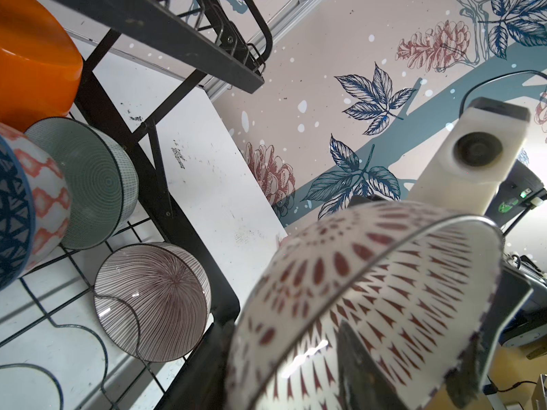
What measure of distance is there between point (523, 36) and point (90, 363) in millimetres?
968

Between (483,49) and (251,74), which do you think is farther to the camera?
(483,49)

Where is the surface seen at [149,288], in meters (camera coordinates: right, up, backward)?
(-0.136, -0.086, -0.265)

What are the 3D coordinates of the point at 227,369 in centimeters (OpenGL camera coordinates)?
(-1.3, -4.3, -6.6)

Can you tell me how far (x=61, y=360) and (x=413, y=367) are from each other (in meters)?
0.275

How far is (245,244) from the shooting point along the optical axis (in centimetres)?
52.4

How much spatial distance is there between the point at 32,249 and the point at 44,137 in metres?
0.120

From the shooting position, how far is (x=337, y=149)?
2.314ft

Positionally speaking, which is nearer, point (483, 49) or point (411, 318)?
point (411, 318)

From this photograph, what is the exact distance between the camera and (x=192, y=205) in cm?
44.4

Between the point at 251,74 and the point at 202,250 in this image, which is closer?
the point at 251,74

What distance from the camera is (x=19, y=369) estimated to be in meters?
0.192

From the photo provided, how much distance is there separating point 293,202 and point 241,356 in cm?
73.5

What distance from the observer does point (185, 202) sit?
0.430 meters

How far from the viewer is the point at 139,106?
0.453m

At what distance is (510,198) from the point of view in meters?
0.194

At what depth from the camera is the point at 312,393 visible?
11.3 centimetres
